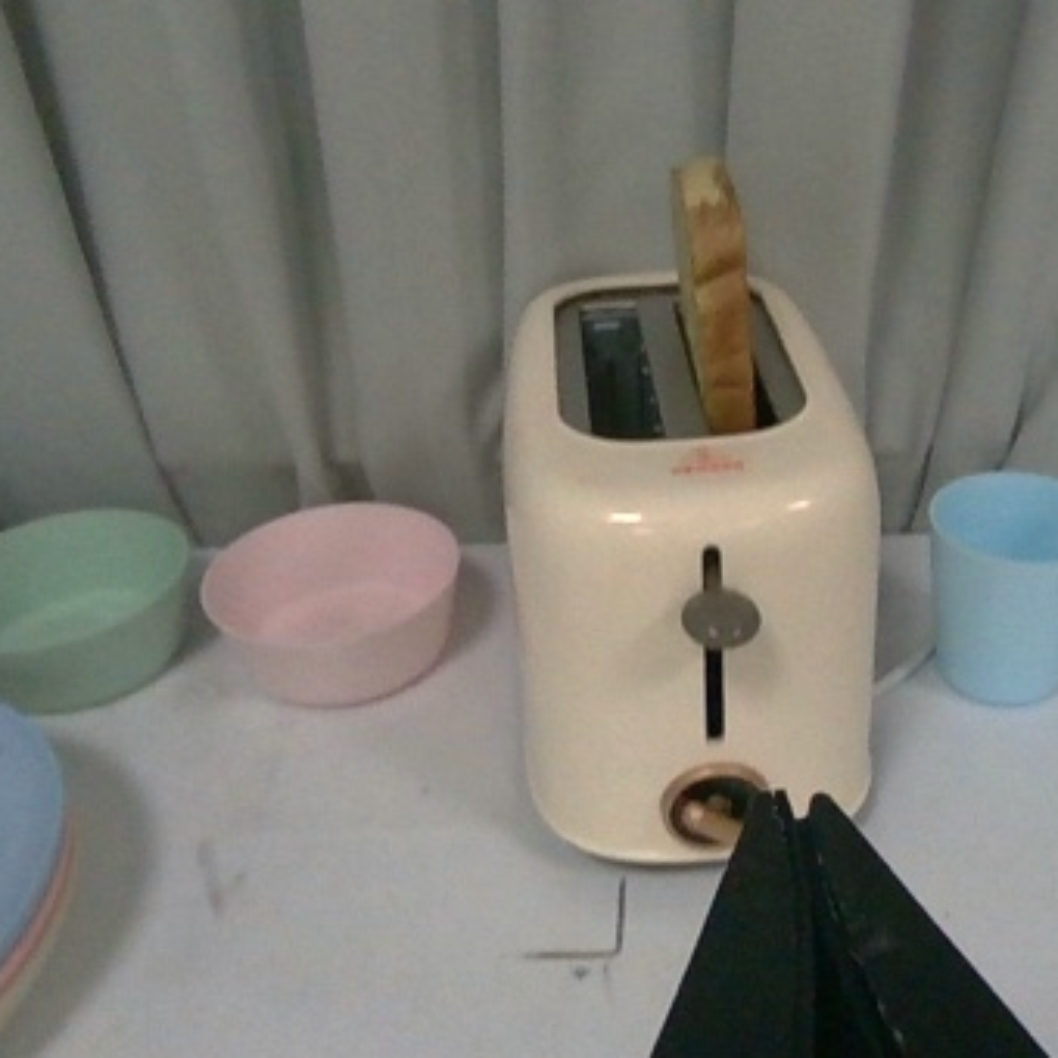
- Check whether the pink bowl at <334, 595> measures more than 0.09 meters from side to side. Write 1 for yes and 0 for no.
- 1
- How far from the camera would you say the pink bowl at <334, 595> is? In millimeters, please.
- Approximately 621 millimeters.
